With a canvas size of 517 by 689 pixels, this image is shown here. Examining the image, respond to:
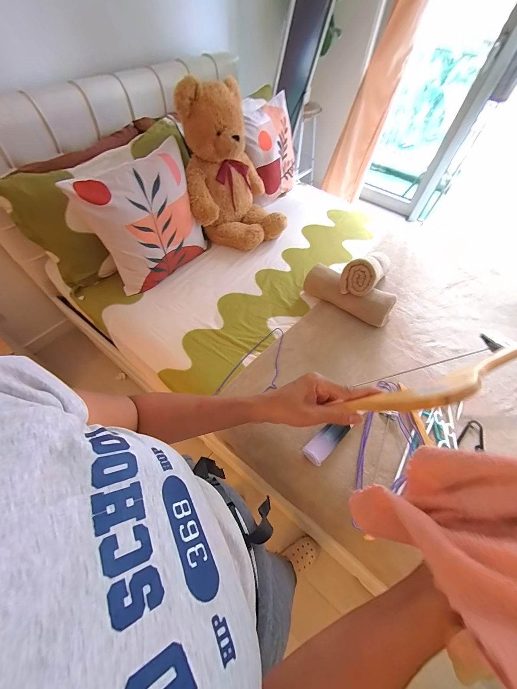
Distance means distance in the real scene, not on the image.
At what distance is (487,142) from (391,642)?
7.888ft

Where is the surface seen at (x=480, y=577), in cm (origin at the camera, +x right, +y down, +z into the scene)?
(16.3, 17.2, 19.0)

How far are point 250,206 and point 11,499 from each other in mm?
1254

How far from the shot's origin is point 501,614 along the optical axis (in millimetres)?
177

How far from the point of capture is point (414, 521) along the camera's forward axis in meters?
0.241

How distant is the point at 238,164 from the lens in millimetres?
1017

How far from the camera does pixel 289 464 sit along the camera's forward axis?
69.2 centimetres

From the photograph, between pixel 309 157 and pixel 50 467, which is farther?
pixel 309 157

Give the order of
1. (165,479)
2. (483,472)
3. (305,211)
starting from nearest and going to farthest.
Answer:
(165,479) → (483,472) → (305,211)

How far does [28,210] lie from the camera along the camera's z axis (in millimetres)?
790

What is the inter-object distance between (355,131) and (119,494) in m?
2.095

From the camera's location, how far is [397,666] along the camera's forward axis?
8.30 inches

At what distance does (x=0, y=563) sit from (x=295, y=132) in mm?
2216

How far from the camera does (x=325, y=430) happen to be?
692 mm

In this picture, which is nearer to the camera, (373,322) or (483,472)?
(483,472)

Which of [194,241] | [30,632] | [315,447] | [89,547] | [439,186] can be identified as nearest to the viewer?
[30,632]

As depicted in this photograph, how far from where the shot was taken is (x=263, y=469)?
72.7 cm

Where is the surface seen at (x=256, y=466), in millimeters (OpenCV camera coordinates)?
(-7, 350, 740)

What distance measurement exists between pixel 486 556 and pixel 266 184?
1.376 metres

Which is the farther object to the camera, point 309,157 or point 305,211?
point 309,157

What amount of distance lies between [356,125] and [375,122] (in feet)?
0.380

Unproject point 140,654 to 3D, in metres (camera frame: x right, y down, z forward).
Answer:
(-0.060, 0.159, 0.132)

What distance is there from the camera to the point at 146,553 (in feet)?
0.543
